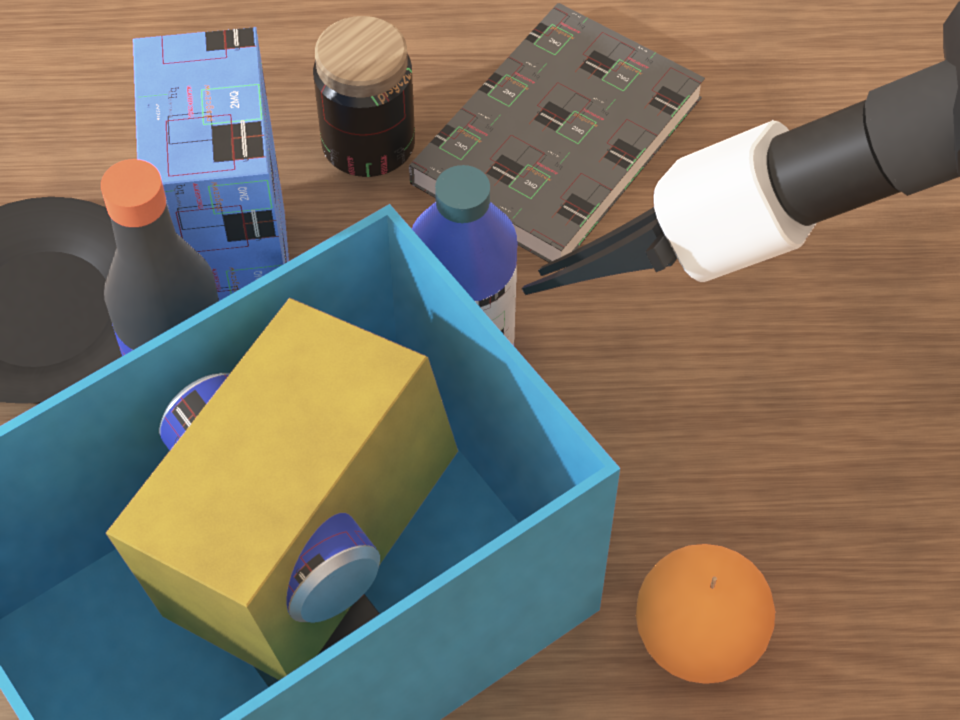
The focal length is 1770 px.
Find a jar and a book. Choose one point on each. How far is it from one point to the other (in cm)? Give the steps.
Jar: pixel (364, 96), depth ≈ 110.5 cm
Book: pixel (563, 128), depth ≈ 117.3 cm
Offset in the image plane ≈ 12.8 cm
Depth offset = 117.3 - 110.5 = 6.8 cm
Total distance = sqrt(offset in the image plane^2 + depth offset^2) = sqrt(12.8^2 + 6.8^2) = 14.5 cm
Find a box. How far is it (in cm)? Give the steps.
Pixel: (282, 478)
Opposite edges: (187, 629), (387, 340)
Size in pixels = sqrt((387 - 187)^2 + (629 - 340)^2) = 351 px
Real size ≈ 18.3 cm
Distance from the camera = focal length * real size / size in pixels = 1770 * 18.3 / 351 = 92.3 cm
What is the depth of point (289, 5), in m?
1.259
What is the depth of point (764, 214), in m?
0.878
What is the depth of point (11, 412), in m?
1.081
